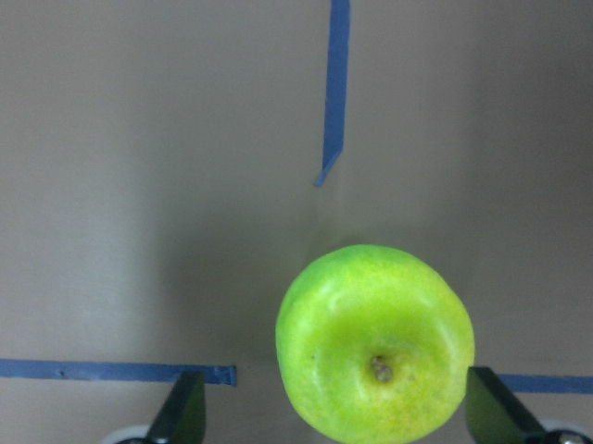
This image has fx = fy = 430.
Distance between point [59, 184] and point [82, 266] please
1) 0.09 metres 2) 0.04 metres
2
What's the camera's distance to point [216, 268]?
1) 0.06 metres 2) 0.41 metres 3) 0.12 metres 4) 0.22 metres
4
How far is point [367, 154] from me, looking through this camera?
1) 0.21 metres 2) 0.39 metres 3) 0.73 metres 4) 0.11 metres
1
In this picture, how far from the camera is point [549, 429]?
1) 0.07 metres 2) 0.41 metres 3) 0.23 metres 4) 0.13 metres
3
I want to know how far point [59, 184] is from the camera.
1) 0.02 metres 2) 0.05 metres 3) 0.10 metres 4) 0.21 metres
4
